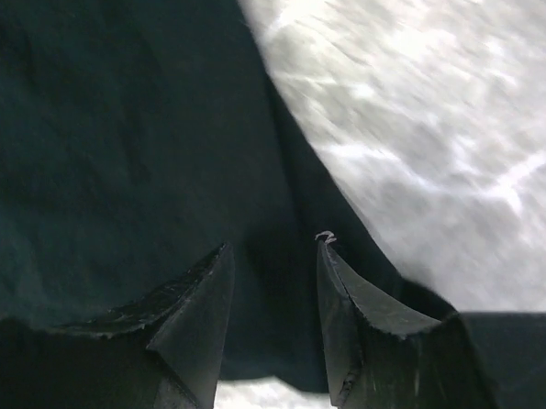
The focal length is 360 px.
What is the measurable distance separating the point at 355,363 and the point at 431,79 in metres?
0.133

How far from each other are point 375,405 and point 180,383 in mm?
42

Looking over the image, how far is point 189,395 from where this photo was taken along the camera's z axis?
8.6 cm

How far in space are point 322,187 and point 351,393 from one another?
0.381 feet

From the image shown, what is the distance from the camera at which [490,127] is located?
161 mm

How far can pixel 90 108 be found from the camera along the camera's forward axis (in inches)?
6.38

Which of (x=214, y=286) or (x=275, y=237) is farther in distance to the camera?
(x=275, y=237)

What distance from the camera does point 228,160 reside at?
6.69 inches

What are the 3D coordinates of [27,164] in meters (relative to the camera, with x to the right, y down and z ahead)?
(-0.115, -0.019, 0.172)

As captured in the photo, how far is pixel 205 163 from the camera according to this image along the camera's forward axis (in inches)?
6.72

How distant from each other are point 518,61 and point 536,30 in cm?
1.3

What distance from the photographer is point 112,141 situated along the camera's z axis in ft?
0.550

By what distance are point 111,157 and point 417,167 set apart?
0.144m

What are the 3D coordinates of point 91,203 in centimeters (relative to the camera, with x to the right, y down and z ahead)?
(-8.9, -0.1, 17.9)

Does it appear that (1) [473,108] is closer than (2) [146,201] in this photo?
Yes

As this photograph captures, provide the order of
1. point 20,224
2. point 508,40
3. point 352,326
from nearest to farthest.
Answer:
1. point 352,326
2. point 508,40
3. point 20,224

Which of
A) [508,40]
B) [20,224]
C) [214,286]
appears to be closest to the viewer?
[214,286]

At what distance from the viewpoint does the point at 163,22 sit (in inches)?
5.81

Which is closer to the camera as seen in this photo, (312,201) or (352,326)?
(352,326)

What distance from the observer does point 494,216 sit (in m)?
0.179

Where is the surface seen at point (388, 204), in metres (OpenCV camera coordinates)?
(0.058, 0.000, 0.178)

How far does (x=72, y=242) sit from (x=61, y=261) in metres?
0.014

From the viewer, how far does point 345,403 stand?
7.5cm
